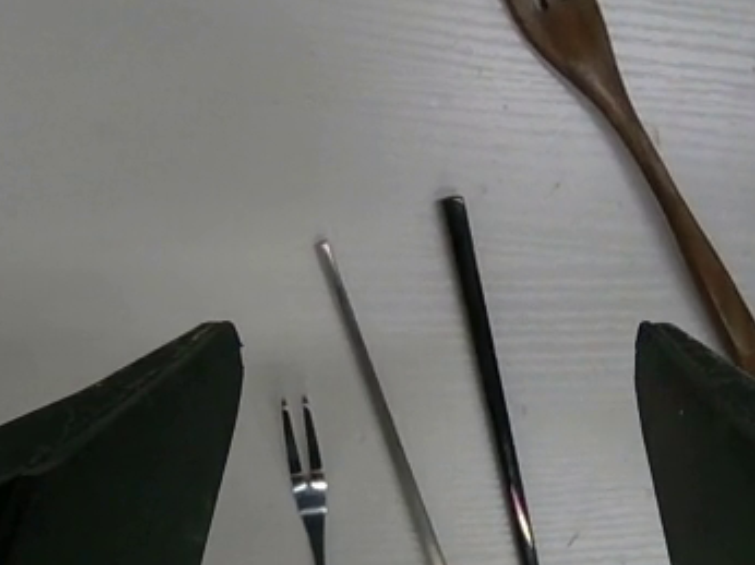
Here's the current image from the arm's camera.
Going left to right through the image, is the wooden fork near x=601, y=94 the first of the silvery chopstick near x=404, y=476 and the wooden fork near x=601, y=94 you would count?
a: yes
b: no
b: no
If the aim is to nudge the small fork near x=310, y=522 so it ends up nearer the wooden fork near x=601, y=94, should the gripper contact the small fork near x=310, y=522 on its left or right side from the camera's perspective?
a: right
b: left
b: left
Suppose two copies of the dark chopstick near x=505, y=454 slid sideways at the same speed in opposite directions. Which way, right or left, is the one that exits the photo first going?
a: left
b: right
b: right
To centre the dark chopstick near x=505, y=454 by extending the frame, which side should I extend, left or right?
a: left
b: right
b: right
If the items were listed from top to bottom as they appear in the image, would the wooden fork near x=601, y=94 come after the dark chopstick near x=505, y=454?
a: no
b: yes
a: no
